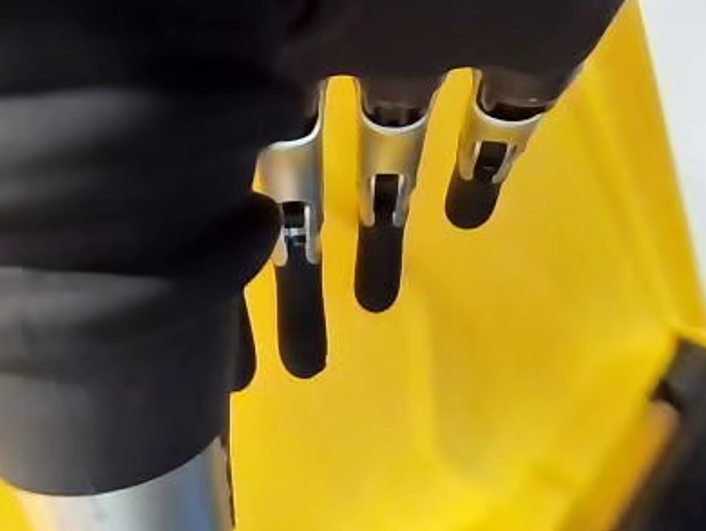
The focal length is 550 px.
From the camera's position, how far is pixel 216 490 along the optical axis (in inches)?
2.59

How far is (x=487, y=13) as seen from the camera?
0.07 metres

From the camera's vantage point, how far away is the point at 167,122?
4.6 cm

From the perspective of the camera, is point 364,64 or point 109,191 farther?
point 364,64

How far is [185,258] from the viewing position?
5.3 centimetres

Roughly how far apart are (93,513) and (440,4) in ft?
0.23

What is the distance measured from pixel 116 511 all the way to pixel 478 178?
115 millimetres

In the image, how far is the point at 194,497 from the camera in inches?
2.46

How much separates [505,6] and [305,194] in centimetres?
6.6

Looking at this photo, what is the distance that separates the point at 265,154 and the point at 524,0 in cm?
6.1

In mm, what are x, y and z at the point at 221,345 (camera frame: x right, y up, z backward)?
(-15, -9, -61)

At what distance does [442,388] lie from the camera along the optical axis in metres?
0.25

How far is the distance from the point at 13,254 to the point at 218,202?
0.02m

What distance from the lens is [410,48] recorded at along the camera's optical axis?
0.07m

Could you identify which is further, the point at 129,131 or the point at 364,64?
the point at 364,64

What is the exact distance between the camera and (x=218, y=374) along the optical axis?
0.06m

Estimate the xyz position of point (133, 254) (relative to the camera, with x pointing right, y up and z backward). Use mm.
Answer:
(-21, 1, -50)

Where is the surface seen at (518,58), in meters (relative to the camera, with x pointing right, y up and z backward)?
(0.022, 0.027, -0.081)

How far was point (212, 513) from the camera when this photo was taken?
0.07 meters

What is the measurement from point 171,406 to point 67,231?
22mm
